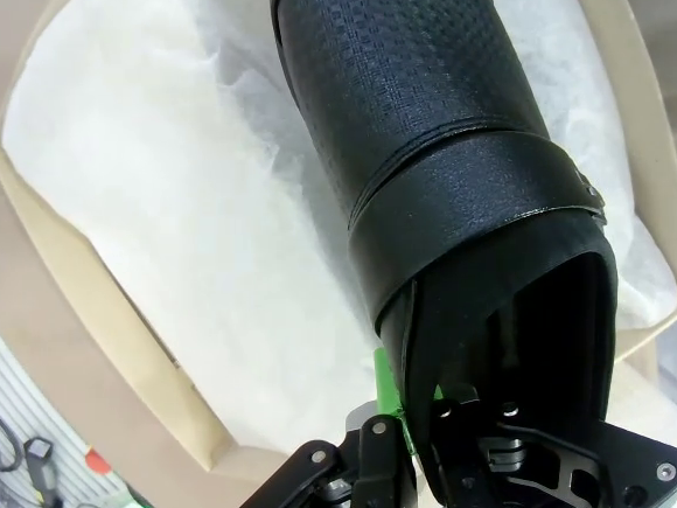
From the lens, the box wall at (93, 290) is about 29.3 cm away.
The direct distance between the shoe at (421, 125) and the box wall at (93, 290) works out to 29.5 cm.
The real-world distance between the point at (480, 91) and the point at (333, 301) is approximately 13.1 cm.
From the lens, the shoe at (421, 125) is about 9.6 cm away.
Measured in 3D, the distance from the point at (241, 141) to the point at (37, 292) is 29.4 cm.
